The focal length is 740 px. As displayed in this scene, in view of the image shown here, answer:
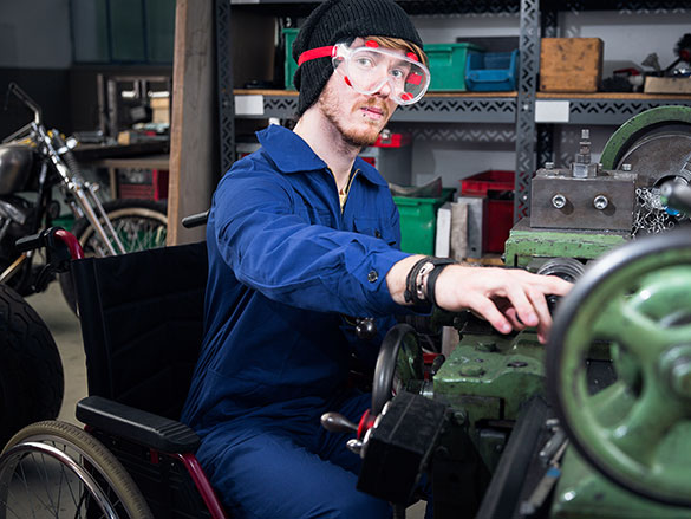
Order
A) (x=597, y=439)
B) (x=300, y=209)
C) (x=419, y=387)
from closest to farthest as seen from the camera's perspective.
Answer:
(x=597, y=439) → (x=419, y=387) → (x=300, y=209)

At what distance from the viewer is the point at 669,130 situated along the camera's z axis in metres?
1.71

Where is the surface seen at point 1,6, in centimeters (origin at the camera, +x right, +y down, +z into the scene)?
(-364, -268, 784)

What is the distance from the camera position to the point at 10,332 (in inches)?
77.6

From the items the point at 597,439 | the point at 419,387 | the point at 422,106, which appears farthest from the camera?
the point at 422,106

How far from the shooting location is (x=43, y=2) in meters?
8.10

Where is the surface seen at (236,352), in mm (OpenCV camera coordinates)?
(-203, 175, 1382)

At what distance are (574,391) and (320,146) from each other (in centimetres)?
98

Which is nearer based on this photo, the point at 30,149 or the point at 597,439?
the point at 597,439

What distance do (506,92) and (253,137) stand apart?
1239mm

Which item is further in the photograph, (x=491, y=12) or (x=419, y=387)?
(x=491, y=12)

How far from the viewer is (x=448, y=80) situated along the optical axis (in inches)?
116

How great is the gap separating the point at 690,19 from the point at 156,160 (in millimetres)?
2945

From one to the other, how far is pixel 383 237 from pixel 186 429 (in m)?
0.67

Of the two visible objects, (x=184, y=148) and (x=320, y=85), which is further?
(x=184, y=148)

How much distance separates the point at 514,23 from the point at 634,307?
3019 mm

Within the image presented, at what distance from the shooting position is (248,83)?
3.38m

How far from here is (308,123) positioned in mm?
1525

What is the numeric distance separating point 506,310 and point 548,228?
48cm

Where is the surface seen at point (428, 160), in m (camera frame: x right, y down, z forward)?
(0.41, -0.50, 3.69)

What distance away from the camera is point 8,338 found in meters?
1.96

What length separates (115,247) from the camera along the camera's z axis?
3430 millimetres

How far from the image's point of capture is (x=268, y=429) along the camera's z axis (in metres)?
1.36
